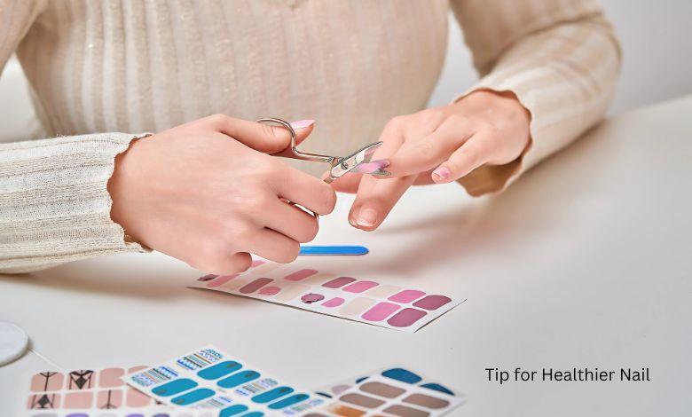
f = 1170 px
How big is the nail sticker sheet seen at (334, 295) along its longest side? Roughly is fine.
about 0.14 metres
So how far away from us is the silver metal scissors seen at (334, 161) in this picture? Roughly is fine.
about 0.64 metres
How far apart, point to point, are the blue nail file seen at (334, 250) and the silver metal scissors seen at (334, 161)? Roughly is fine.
about 0.06 metres
